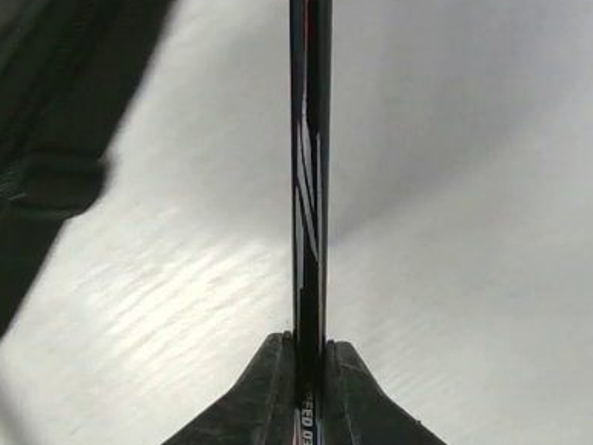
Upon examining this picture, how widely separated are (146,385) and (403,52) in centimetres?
11.3

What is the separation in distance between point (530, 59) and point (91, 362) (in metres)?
0.14

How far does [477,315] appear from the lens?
0.18 m

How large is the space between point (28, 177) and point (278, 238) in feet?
0.20

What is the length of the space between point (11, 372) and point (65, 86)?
81 millimetres

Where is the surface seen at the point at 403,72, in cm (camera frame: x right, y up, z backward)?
(2.5, 3.5, -15.7)

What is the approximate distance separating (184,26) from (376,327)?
92mm

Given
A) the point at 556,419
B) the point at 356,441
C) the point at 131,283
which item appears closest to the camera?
the point at 356,441

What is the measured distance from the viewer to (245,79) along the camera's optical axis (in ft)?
0.51

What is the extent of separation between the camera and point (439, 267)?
7.00 inches

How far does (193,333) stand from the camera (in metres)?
0.18

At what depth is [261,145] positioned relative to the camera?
163mm

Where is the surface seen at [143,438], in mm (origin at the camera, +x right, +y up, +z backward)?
(-45, -64, -194)

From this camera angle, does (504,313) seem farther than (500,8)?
Yes

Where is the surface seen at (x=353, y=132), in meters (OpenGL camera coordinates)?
(0.014, 0.021, -0.162)

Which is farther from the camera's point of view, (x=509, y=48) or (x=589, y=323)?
(x=589, y=323)

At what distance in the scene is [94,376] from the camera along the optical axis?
18.5 centimetres

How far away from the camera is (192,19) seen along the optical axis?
151 mm

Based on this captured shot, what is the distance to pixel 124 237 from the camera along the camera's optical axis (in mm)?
169

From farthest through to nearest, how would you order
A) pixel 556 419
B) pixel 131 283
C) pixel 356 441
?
pixel 556 419, pixel 131 283, pixel 356 441

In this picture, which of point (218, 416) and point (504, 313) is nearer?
point (218, 416)

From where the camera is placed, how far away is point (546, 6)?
0.15m

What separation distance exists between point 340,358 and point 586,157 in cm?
9.0
